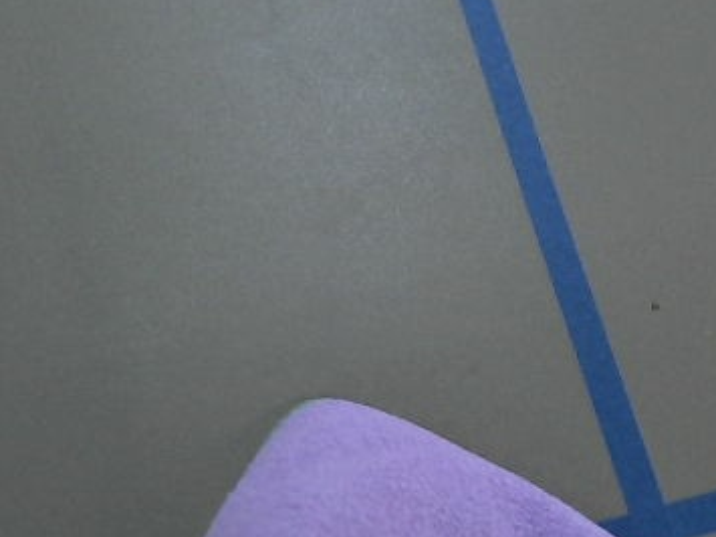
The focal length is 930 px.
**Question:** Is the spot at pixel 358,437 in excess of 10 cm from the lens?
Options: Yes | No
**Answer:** Yes

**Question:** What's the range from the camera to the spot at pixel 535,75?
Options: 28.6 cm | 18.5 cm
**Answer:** 28.6 cm

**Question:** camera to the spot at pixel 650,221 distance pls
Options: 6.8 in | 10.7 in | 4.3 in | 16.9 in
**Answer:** 10.7 in

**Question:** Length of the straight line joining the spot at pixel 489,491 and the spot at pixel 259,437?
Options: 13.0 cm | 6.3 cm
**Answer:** 6.3 cm

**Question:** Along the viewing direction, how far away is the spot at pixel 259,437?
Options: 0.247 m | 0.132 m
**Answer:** 0.247 m

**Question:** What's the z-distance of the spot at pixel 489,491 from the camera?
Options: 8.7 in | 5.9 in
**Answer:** 8.7 in

